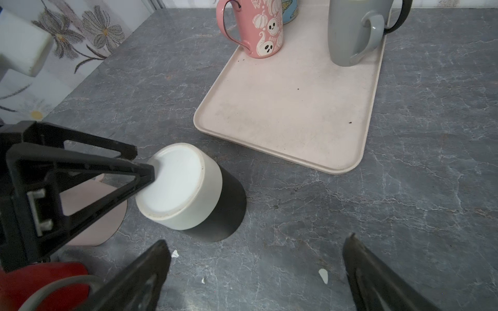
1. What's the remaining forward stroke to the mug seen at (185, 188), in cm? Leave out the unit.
5.9
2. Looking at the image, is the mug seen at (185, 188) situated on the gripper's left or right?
left
